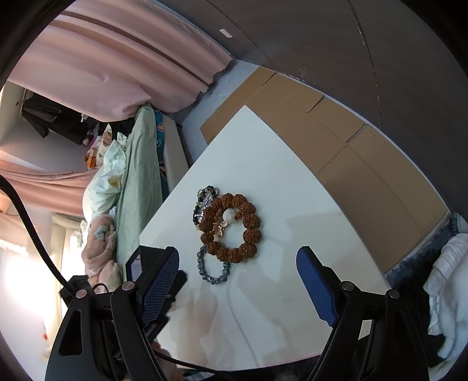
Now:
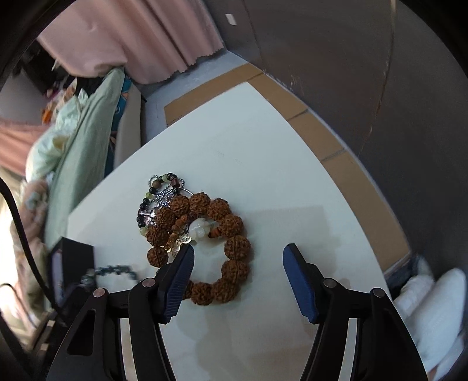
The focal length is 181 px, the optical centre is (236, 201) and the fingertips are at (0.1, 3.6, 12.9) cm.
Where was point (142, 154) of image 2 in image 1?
[190, 177]
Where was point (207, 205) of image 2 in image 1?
[231, 200]
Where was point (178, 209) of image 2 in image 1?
[215, 206]
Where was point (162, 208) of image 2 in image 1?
[206, 208]
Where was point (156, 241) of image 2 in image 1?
[205, 228]
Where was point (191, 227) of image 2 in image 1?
[224, 215]
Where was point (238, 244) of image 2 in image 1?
[249, 218]
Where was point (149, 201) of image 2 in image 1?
[199, 207]
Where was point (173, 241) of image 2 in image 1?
[216, 227]
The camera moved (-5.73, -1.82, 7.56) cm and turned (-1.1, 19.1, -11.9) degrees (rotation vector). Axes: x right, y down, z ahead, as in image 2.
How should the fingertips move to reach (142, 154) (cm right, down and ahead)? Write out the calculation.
Same point in image 1: (190, 177)
Lens distortion: too large to triangulate
Depth ~ 22.2 cm
Right of the camera ~ -13.0 cm
Down from the camera ~ -6.5 cm
From the fingertips = (right, down, depth) - fingertips = (-13.0, -6.5, 22.2) - (0.1, 3.6, 12.9) = (-13.1, -10.1, 9.3) cm
Would closing now pinch that exact spot? no
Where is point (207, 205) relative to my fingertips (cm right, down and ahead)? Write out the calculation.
Same point in image 1: (231, 200)
Lens distortion: small
Corrected for the turn = (231, 200) rotated by (1.1, -19.1, 11.9) degrees = (169, 189)
Shift in x = 169 - 207 = -38 px
Pixels from centre = 169 - 236 = -67 px
Depth = (focal length * move right - pixels from centre * move ahead) / shift = (181 * (-5.73) - (-67) * 7.56) / (-38) = (-1037.13 - (-506.52)) / (-38) = -530.61 / (-38) = 14.0 cm
Right of the camera = (x - centre x) * depth / focal length = (207 - 236) * 14.0 / 181 = -2.2 cm
Down from the camera = (y - centre y) * depth / focal length = (205 - 201) * 14.0 / 181 = 0.3 cm
From the fingertips = (right, down, depth) - fingertips = (-2.2, 0.3, 14.0) - (0.1, 3.6, 12.9) = (-2.3, -3.3, 1.1) cm
Would closing now pinch that exact spot? no
